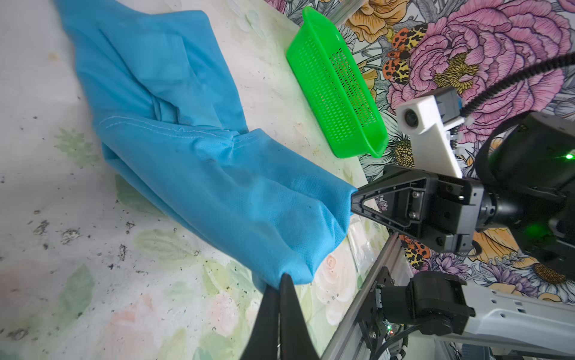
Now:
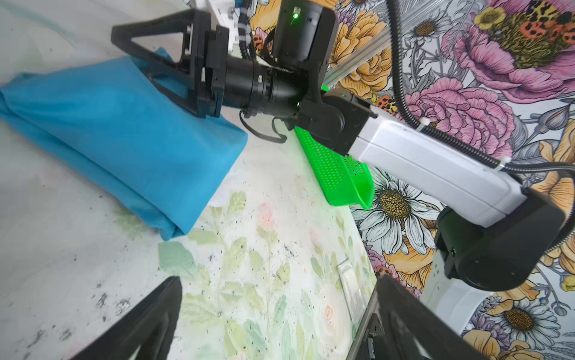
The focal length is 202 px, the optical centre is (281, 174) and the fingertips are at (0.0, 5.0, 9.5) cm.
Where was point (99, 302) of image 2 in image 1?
[38, 229]
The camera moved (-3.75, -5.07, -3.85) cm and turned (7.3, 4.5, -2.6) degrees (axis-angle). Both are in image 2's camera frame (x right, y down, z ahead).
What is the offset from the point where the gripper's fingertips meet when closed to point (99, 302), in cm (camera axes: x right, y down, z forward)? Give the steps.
In image 1: (38, 229)
Lens distortion: small
Without the rotation = (38, 229) rotated by (-7.3, -4.5, 2.6) degrees = (-21, 252)
Disparity in x = -21 − 99 = -120 px
Pixels from centre = -21 − 281 = -302 px
Depth = (focal length × move right − pixels from centre × move ahead) / disparity = (202 × (-3.75) − (-302) × (-3.85)) / (-120) = (-757.5 − 1162.7) / (-120) = -1920.2 / (-120) = 16.0 cm
Right of the camera ≈ -14.5 cm
Down from the camera ≈ 9.5 cm
From the fingertips = (right, down, depth) − fingertips = (-14.5, 9.5, 16.0) − (0.0, 5.0, 9.5) = (-14.5, 4.5, 6.5) cm
Between the fingers? no
